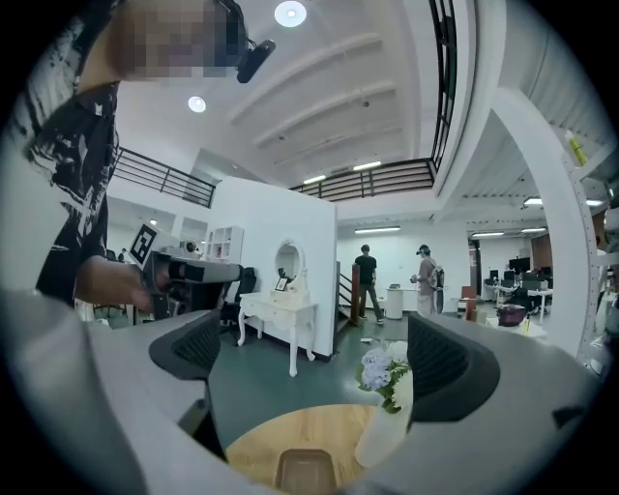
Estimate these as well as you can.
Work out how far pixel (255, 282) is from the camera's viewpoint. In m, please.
2.56

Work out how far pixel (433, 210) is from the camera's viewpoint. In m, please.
2.63

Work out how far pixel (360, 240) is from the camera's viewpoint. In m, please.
4.69

